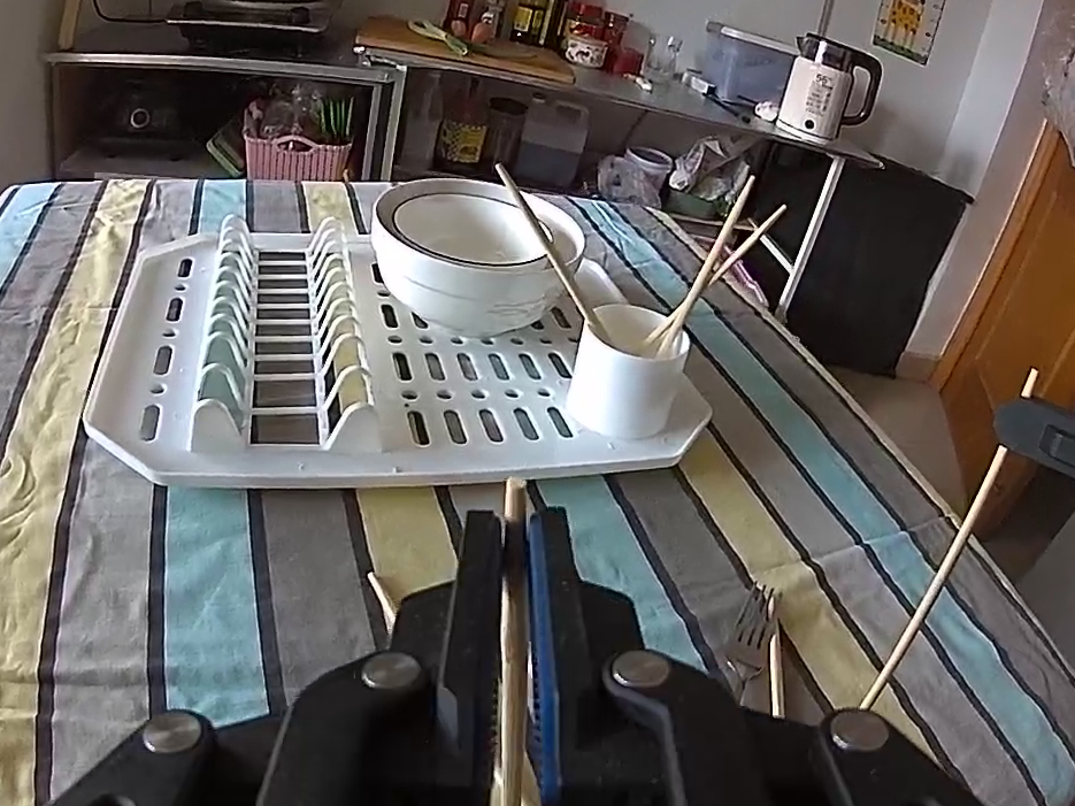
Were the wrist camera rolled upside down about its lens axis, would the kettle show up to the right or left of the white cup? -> left
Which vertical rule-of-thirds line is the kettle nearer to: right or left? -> right
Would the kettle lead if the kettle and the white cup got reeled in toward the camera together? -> no
